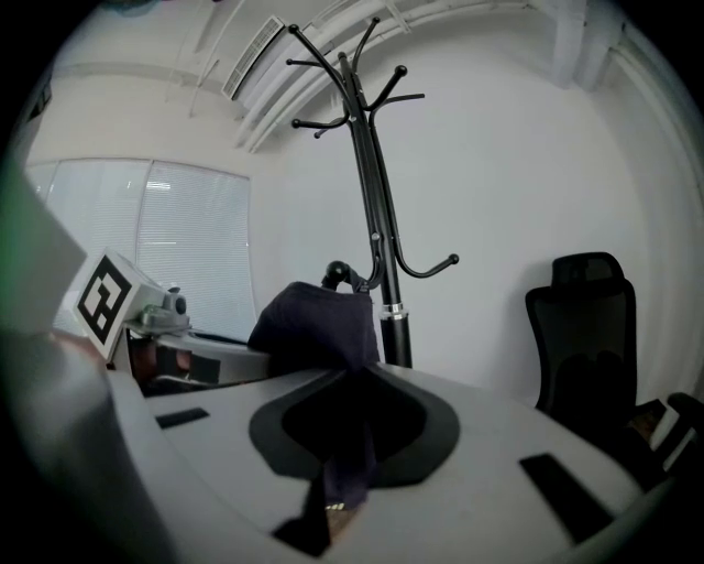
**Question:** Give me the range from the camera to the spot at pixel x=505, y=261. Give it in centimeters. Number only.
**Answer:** 59.2

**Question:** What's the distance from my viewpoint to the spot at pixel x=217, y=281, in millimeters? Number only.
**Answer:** 1320

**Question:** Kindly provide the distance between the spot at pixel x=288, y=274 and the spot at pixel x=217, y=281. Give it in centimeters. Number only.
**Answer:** 71.3

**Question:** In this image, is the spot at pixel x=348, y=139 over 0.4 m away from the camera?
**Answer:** Yes

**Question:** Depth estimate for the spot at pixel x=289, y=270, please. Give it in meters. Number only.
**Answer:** 1.514

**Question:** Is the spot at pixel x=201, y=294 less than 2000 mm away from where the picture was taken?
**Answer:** Yes

